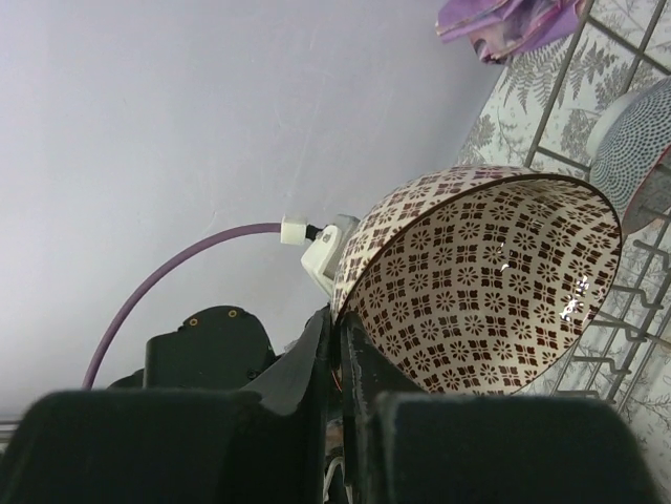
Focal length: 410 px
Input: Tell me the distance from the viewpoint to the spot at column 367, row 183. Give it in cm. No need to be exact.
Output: 65 centimetres
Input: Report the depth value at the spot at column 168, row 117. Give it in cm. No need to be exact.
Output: 52 centimetres
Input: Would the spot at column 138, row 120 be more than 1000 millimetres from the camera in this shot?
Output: No
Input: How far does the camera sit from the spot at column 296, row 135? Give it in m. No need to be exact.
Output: 0.58 metres
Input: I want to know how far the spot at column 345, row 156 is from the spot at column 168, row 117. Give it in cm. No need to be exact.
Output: 25 centimetres
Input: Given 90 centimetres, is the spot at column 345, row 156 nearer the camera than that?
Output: Yes
